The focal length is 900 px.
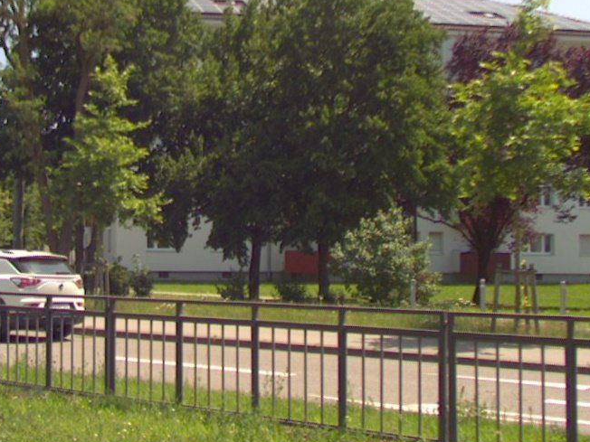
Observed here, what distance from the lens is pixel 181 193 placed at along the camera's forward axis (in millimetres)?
28087

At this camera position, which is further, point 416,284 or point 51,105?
point 51,105

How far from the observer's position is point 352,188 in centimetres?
2871

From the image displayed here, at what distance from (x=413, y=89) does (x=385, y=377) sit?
15.9 m

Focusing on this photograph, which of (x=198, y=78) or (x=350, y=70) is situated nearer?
(x=350, y=70)

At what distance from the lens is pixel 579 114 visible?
1730 centimetres

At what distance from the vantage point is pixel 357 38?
28.8 m

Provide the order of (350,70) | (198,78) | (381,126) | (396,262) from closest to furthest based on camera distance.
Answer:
(396,262), (381,126), (350,70), (198,78)

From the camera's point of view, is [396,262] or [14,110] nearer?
[396,262]

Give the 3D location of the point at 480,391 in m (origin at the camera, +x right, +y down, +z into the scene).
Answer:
(2.02, 1.88, 10.95)

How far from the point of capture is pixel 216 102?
98.2 ft

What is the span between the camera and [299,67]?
2865 centimetres

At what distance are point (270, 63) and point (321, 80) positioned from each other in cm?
269

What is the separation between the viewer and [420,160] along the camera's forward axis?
26566 millimetres

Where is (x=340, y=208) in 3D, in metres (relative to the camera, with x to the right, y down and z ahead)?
(1.17, -0.34, 26.13)

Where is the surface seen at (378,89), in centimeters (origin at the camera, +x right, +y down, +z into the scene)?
(223, -363, 2673)

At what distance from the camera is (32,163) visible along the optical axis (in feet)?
103

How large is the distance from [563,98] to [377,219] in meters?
8.85

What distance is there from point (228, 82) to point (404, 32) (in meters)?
5.85

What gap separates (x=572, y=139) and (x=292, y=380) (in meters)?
8.37

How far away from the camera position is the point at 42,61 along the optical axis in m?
31.7

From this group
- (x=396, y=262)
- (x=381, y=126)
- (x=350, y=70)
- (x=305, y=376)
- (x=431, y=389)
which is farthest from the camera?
(x=350, y=70)

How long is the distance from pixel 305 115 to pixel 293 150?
120 inches
